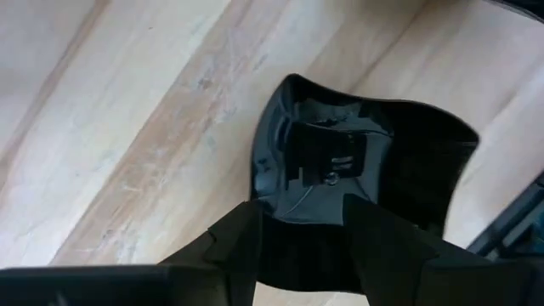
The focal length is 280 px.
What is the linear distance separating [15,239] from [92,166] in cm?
5.9

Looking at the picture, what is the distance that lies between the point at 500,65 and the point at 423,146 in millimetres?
59

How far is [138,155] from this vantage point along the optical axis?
13.4 centimetres

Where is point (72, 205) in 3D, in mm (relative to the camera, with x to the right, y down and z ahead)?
(-103, 25, 139)

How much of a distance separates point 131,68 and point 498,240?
0.695 feet

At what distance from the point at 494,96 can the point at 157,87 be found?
0.166m

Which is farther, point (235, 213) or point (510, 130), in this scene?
point (510, 130)

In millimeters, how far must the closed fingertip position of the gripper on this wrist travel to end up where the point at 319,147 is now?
28

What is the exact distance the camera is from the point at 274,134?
125 mm

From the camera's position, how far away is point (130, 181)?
13.7 centimetres

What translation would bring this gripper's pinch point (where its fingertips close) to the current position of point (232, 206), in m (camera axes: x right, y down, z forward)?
(-0.032, 0.007, 0.033)

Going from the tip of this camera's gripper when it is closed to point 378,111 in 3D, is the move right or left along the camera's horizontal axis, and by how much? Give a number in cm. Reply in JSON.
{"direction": "right", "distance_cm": 3.7}

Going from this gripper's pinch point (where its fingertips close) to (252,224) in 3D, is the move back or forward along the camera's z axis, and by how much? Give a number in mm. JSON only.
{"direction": "back", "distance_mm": 27}

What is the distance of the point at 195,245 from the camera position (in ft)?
0.221

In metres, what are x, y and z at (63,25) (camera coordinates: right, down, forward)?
(-0.094, -0.058, 0.121)

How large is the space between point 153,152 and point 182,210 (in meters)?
0.033

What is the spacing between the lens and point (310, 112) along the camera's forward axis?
123 mm

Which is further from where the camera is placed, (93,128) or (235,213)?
(93,128)

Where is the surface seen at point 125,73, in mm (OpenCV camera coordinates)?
(-69, -38, 126)

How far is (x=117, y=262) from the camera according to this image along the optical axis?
14.6 centimetres

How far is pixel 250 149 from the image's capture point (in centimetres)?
13.6

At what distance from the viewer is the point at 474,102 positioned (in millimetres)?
138

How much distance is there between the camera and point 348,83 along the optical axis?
5.18 inches

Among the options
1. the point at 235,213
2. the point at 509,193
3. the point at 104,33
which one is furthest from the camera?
the point at 509,193

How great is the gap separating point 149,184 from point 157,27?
2.92 inches

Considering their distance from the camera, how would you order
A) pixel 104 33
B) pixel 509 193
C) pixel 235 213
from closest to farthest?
1. pixel 235 213
2. pixel 104 33
3. pixel 509 193
